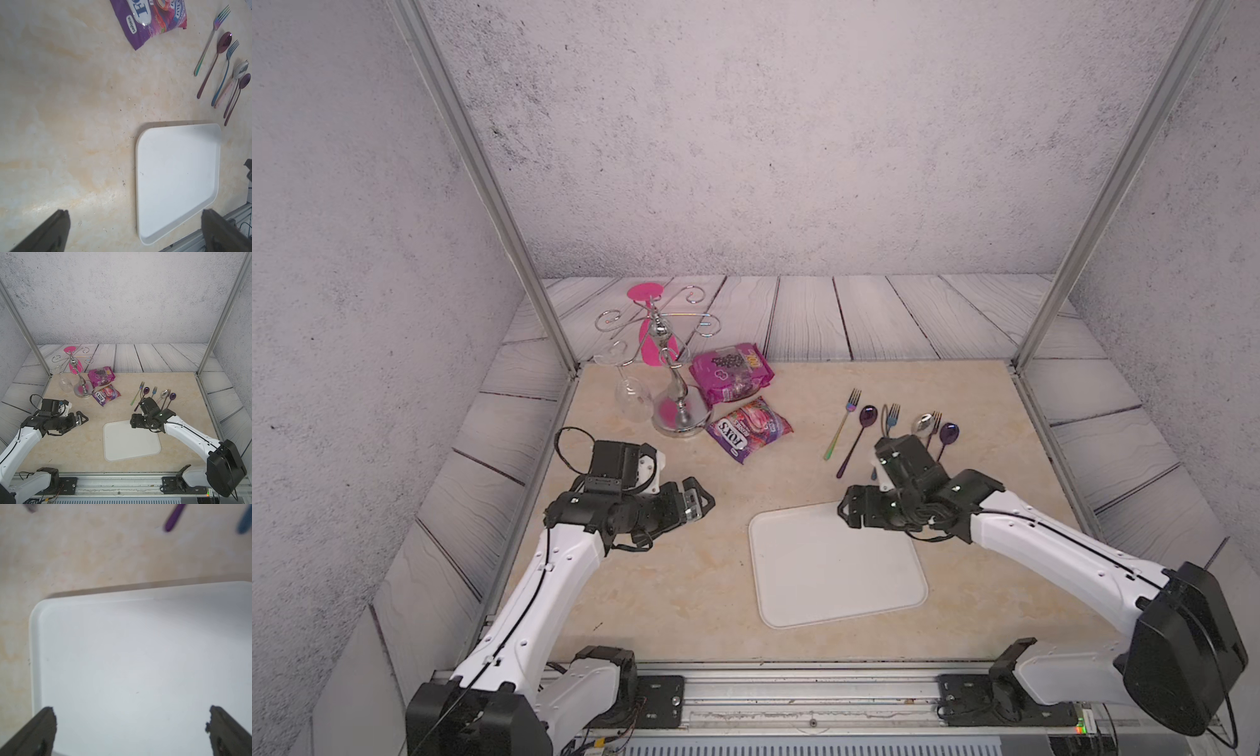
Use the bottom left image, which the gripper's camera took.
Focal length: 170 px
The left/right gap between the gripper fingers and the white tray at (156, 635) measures 2.0 centimeters right.
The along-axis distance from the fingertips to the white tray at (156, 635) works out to 10.4 centimeters.
